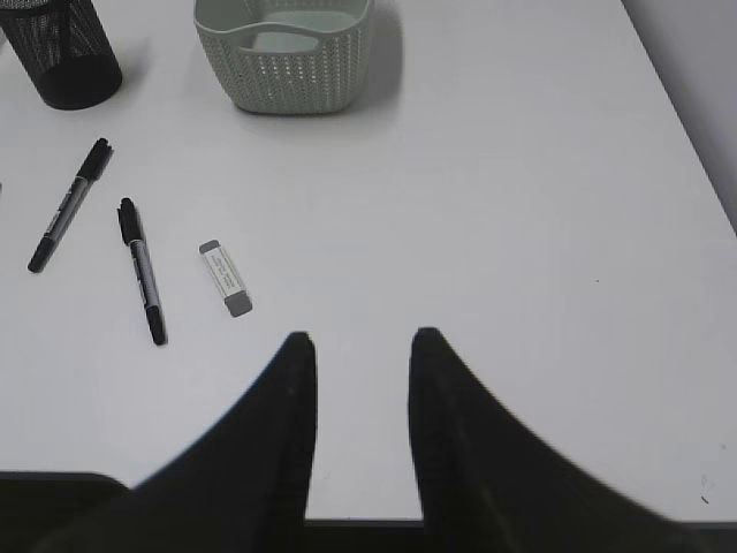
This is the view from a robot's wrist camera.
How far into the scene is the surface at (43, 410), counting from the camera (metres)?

Its depth is about 0.350 metres.

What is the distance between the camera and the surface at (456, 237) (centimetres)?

42.3 centimetres, roughly.

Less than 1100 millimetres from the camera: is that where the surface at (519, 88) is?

Yes

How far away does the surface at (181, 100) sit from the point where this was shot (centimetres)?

I'd say 52.9 centimetres.

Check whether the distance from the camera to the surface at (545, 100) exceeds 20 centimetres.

Yes

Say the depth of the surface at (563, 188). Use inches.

I'd estimate 17.7 inches.

